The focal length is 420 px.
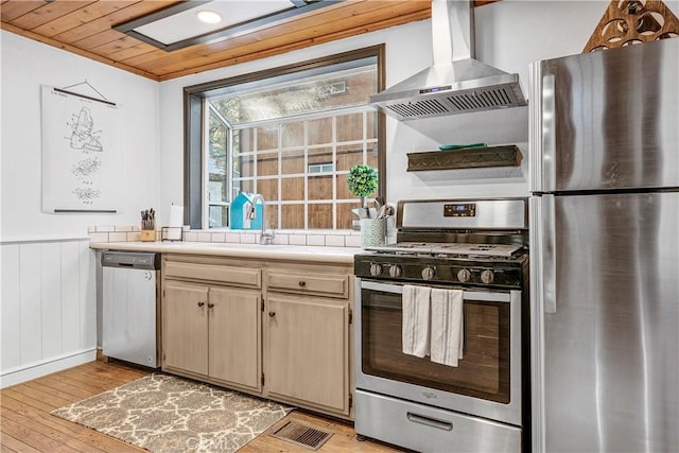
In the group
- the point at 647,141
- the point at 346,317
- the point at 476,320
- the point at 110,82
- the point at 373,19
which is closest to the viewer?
the point at 647,141

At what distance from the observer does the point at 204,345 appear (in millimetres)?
2605

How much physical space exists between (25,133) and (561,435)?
3.47m

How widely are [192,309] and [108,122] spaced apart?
1758mm

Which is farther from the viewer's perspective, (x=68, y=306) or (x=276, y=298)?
(x=68, y=306)

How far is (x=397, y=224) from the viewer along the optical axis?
2.51 m

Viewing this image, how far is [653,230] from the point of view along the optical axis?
4.42 feet

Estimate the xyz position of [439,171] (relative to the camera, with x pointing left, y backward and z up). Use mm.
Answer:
(-594, -2480, 327)

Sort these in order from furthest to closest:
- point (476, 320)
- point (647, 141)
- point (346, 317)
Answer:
point (346, 317)
point (476, 320)
point (647, 141)

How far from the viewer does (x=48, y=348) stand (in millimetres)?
2895

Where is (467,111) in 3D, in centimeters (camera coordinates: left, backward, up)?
(-72, -237, 65)

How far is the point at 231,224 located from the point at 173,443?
1.83 metres

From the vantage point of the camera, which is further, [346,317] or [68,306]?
[68,306]

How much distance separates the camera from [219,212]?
12.4 feet

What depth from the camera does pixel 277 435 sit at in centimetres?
207

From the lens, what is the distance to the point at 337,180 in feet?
10.3

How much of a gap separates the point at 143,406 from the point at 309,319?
3.56ft

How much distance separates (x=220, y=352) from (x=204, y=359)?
0.15 m

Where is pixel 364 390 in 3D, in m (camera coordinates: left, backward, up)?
(-0.12, -2.04, -0.80)

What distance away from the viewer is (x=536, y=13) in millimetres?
2246

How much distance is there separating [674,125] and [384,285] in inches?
48.1

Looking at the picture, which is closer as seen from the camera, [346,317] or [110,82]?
[346,317]

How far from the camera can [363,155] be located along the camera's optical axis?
120 inches
